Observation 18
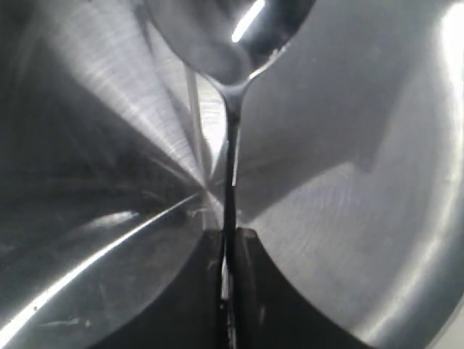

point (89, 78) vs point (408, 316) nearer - point (89, 78)
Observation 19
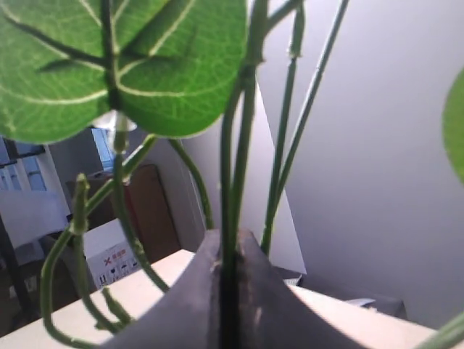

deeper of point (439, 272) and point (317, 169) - point (317, 169)
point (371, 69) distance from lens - 662 millimetres
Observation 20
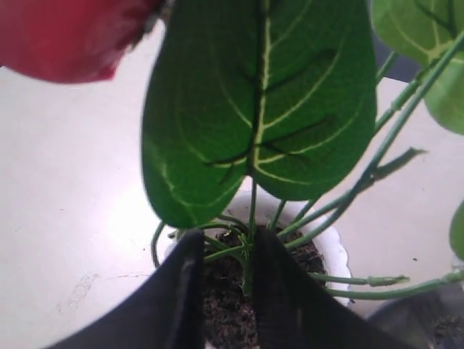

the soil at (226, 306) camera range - 255 millimetres
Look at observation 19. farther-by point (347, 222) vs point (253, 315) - 769 millimetres
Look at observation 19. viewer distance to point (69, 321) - 687 millimetres
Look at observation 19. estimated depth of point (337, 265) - 919 millimetres
